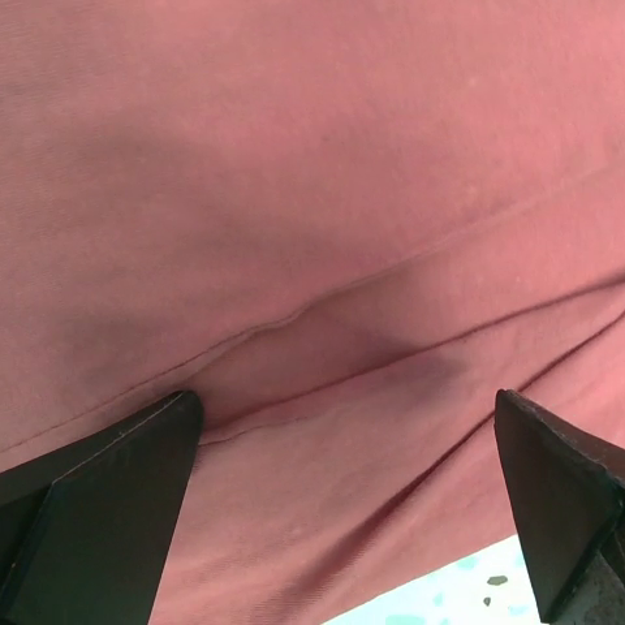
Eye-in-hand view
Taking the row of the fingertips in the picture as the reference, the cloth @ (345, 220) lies above it.
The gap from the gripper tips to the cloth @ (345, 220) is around 2.0 inches.
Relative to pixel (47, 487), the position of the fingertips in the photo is higher.
